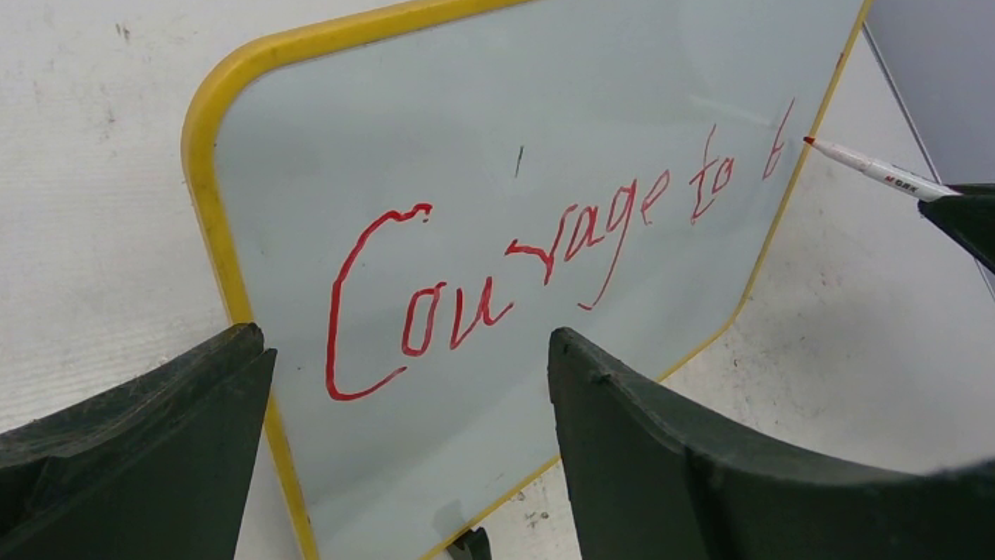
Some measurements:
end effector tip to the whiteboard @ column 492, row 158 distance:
2.8 inches
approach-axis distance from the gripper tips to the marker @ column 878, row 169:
6.4 inches
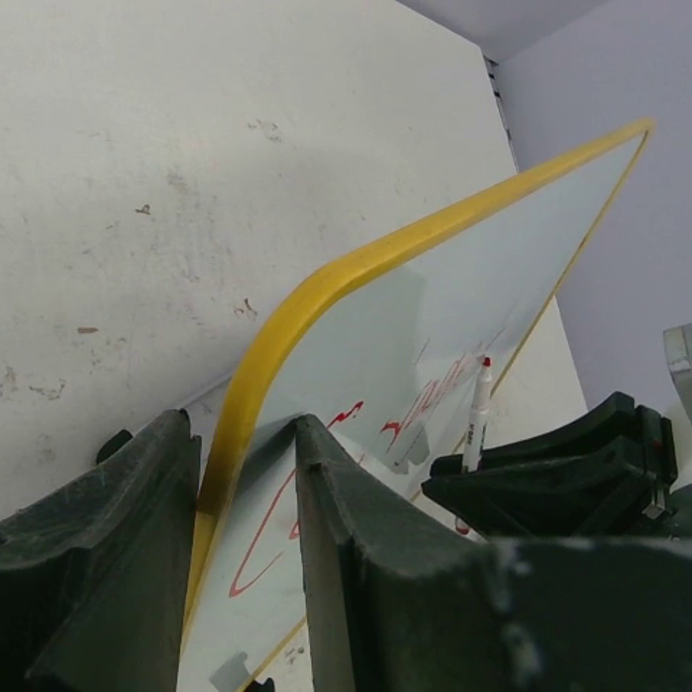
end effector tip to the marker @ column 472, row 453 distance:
10.4 inches
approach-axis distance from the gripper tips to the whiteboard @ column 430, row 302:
1.8 inches
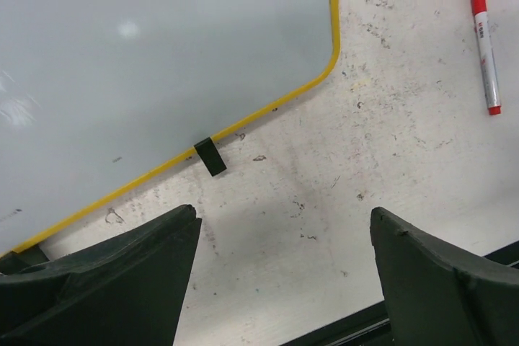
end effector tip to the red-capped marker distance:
11.0 inches
